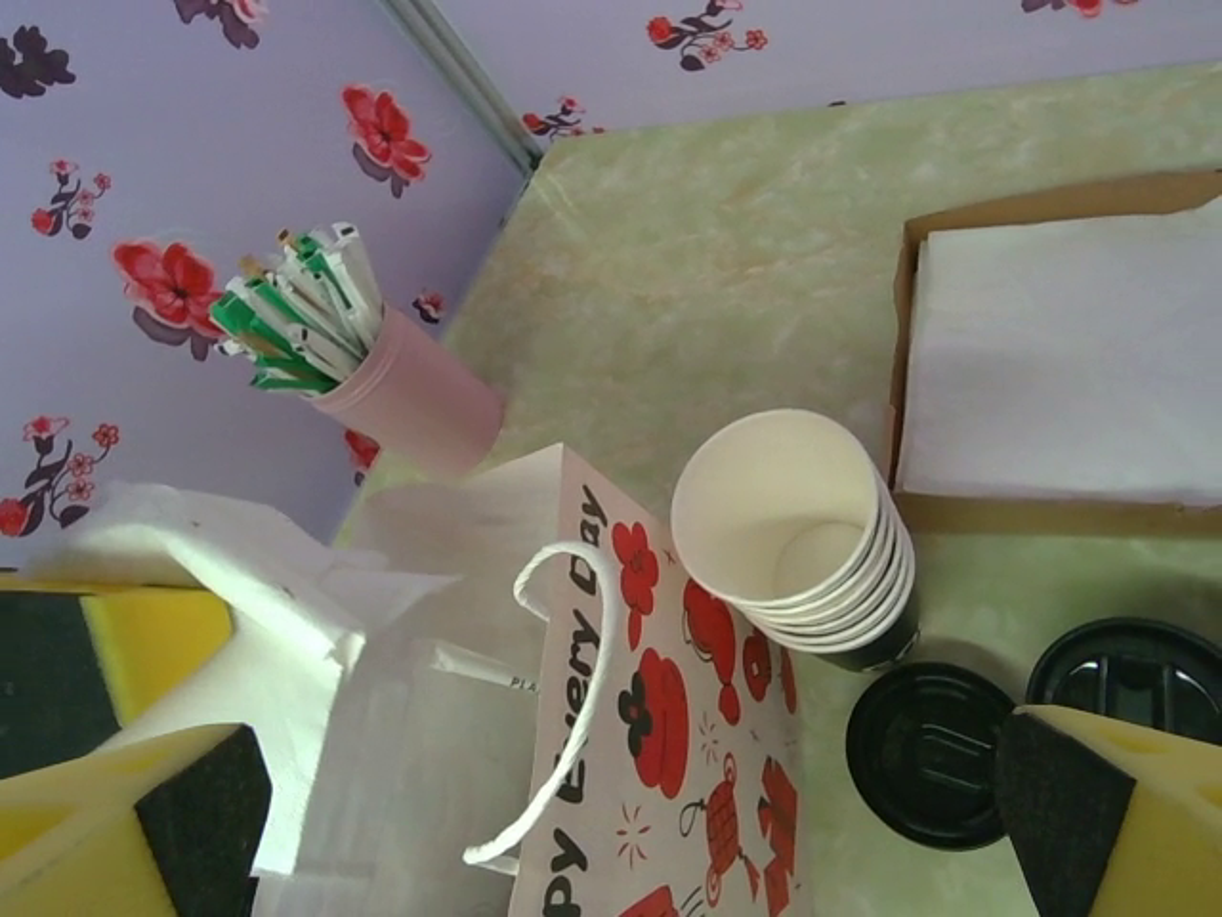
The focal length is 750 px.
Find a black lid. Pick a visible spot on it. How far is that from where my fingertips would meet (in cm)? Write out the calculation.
Where the fingertips would meet: at (630, 751), depth ≈ 9.3 cm
Black lid: at (927, 721), depth ≈ 39.1 cm
Forward = object depth - fingertip depth = 39.1 - 9.3 = 29.8 cm
Right of the fingertips ≈ 16.3 cm
Down from the fingertips ≈ 10.2 cm
Total distance = sqrt(forward^2 + right^2 + down^2) = sqrt(29.8^2 + 16.3^2 + 10.2^2) = 35.5 cm
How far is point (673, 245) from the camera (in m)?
0.70
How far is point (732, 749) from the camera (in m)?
0.35
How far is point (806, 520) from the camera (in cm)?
39.2
